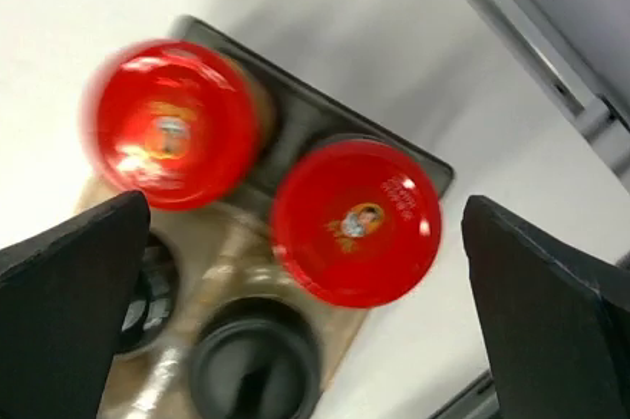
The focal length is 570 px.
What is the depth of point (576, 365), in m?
0.08
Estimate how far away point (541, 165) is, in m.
0.35
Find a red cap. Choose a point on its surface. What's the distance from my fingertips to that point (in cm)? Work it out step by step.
Where the fingertips would meet: at (302, 206), depth ≈ 14.9 cm
Red cap: at (358, 217), depth ≈ 21.8 cm
Ahead = object depth - fingertip depth = 21.8 - 14.9 = 6.9 cm
Right of the fingertips ≈ 1.9 cm
Down from the fingertips ≈ 1.3 cm
Distance = √(ahead² + right² + down²) = √(6.9² + 1.9² + 1.3²) = 7.3 cm
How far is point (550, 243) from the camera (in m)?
0.11
